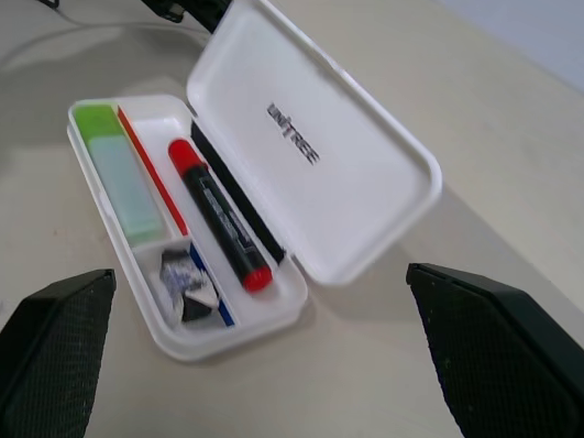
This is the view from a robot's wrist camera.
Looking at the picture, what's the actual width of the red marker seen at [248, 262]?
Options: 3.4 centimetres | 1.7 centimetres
1.7 centimetres
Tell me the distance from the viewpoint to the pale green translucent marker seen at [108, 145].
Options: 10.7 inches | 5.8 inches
10.7 inches
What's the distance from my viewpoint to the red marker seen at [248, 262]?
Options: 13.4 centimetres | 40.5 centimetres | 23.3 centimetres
23.3 centimetres
